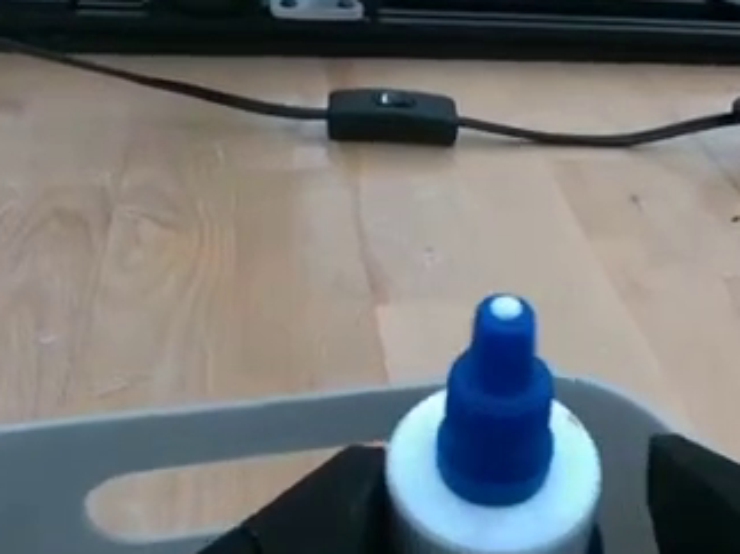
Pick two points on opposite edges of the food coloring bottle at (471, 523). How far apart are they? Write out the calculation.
Actual span ≈ 2.7 cm
Edge pixels: (392, 515), (597, 536)
Span in the image = √((597 - 392)² + (536 - 515)²) = 206 px
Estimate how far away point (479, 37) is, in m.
0.418
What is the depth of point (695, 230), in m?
0.320
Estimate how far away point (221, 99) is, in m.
0.339
